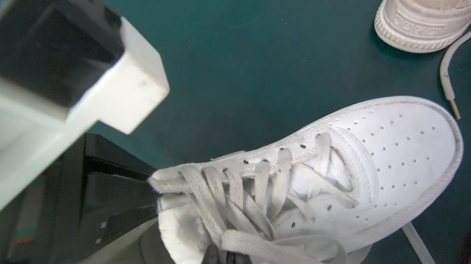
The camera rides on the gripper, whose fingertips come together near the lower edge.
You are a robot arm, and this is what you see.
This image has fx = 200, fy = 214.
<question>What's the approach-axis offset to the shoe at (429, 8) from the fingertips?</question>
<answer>6.0 in or so.</answer>
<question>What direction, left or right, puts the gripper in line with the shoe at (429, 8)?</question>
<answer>Right, that's it.</answer>
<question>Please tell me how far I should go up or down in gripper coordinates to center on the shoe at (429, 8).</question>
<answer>Shift 4.5 in up.</answer>
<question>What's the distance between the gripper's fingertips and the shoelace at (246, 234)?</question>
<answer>Around 0.7 in, I'd say.</answer>
